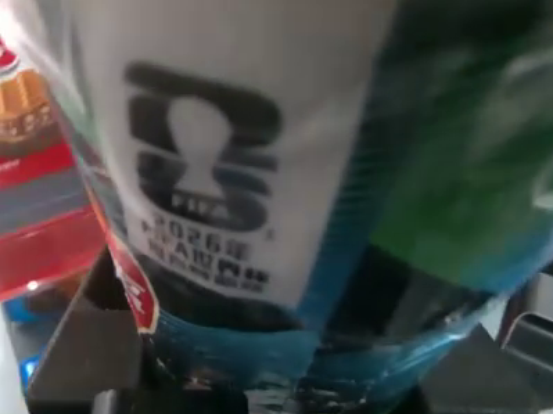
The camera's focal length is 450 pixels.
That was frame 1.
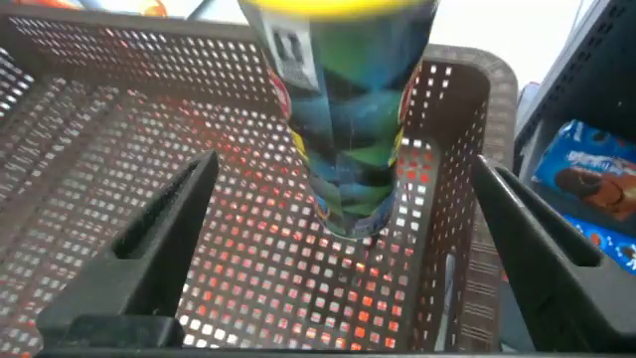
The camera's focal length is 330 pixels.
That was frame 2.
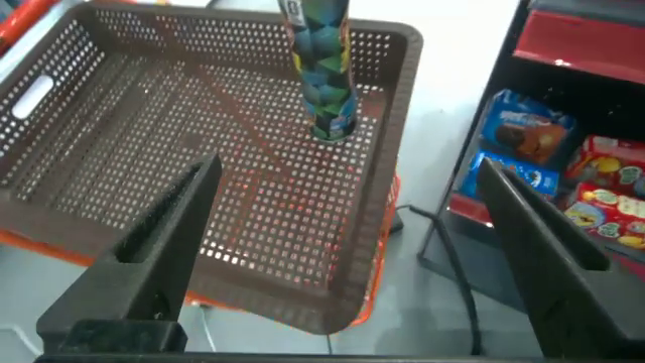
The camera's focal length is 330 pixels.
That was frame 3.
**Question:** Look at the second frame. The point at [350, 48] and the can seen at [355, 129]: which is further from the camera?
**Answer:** the can seen at [355, 129]

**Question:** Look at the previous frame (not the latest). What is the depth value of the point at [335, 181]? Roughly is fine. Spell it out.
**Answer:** seventeen centimetres

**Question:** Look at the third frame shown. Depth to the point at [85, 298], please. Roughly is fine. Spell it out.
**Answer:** seven centimetres

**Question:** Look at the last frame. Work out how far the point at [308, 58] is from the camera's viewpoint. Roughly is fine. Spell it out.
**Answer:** thirty centimetres

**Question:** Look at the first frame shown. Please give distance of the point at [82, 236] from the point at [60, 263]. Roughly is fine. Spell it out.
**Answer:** two centimetres

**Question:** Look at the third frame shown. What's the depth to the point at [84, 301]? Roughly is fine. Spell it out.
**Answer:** seven centimetres

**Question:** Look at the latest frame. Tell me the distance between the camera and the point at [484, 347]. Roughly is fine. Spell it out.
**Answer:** ninety-three centimetres

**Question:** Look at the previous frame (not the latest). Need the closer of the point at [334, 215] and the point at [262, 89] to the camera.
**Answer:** the point at [334, 215]

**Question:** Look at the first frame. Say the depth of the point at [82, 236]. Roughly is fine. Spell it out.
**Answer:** twenty-five centimetres

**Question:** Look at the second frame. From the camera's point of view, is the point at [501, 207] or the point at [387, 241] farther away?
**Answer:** the point at [387, 241]

